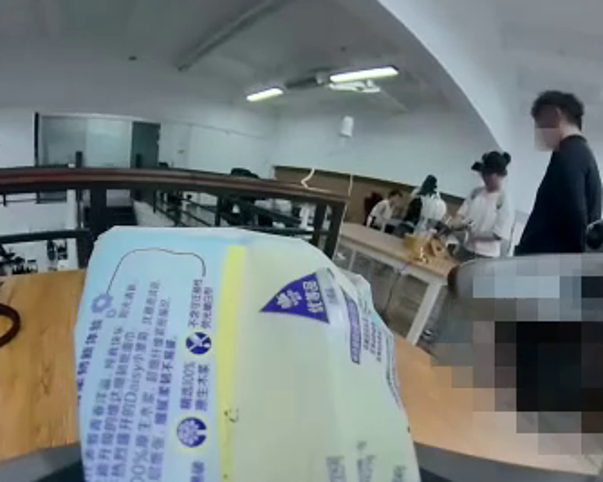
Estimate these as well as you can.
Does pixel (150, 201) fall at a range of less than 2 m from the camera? no
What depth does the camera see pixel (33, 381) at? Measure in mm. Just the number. 204
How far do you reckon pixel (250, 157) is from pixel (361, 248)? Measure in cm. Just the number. 585
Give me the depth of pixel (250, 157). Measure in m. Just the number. 7.01
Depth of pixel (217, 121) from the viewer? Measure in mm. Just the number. 6552
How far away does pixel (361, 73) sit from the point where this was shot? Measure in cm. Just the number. 411
